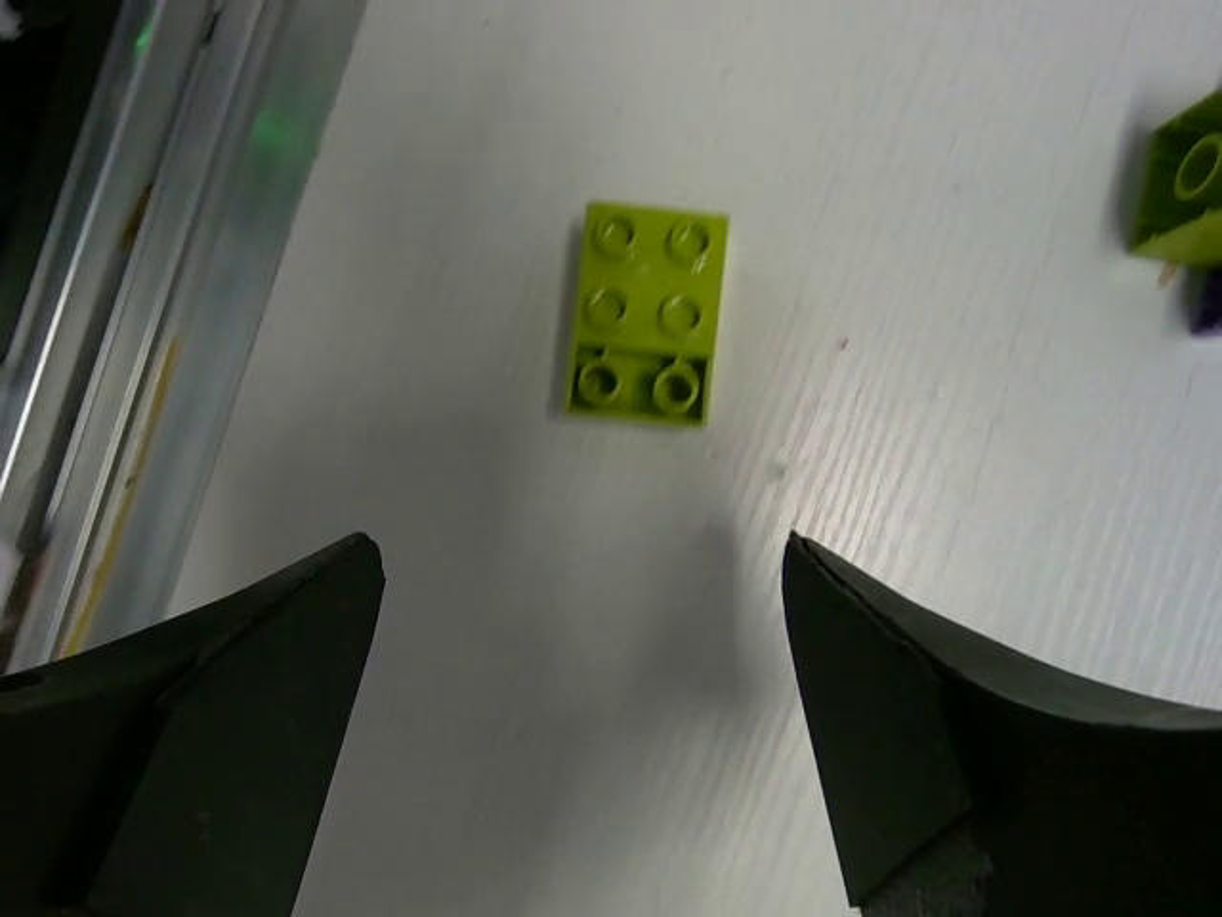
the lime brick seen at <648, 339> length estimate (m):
0.046
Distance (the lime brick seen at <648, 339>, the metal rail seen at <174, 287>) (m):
0.122
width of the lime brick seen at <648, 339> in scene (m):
0.030
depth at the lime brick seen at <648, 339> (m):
0.165
